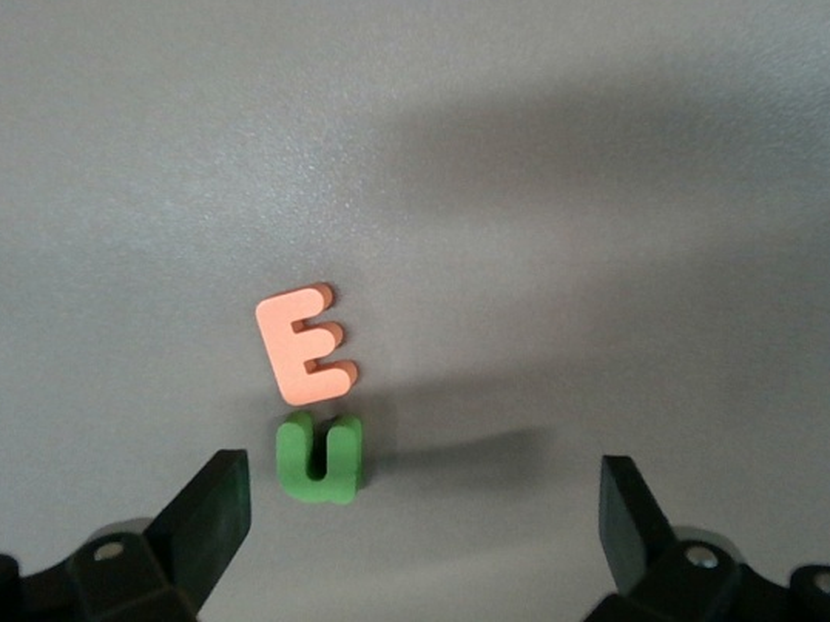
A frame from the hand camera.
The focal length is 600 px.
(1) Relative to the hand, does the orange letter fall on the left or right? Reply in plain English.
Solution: From the hand's current position, the orange letter is to the left.
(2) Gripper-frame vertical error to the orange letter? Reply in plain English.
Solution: Looking through the wrist camera, the vertical separation between the gripper's forward line and the orange letter is 38 mm up.
